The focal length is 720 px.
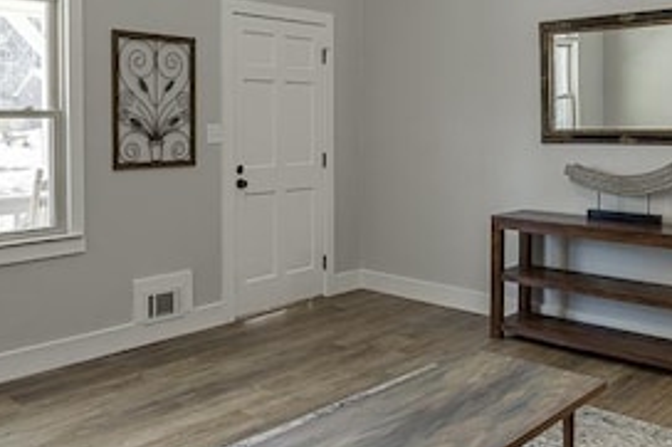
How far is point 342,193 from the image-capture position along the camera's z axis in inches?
223

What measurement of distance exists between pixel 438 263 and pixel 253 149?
1609 millimetres

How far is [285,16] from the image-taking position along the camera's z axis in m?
4.96

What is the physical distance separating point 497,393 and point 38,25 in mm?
2933

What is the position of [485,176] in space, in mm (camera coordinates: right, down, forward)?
(1013, -350, 5081)

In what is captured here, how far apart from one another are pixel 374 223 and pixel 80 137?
260cm

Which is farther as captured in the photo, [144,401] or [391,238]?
[391,238]

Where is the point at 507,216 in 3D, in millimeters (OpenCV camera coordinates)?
(1048, -72, 4623)

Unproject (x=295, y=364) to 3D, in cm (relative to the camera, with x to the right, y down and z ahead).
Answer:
(-24, 75, 409)

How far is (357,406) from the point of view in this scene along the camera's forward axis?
8.09ft

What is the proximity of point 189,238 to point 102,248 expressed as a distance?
62 centimetres

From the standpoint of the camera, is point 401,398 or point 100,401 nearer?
point 401,398

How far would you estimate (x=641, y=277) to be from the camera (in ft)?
14.9

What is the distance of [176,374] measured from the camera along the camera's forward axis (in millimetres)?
3882

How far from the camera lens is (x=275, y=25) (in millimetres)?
4920

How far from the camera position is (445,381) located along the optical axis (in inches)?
105

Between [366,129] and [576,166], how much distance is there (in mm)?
1740

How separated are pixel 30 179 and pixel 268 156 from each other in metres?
1.73

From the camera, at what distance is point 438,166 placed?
5306 millimetres

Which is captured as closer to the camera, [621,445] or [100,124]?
[621,445]

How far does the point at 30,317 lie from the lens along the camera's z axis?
3775 mm

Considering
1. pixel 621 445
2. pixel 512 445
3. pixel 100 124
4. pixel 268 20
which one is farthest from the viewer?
pixel 268 20

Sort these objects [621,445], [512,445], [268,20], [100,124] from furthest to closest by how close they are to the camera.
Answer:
1. [268,20]
2. [100,124]
3. [621,445]
4. [512,445]
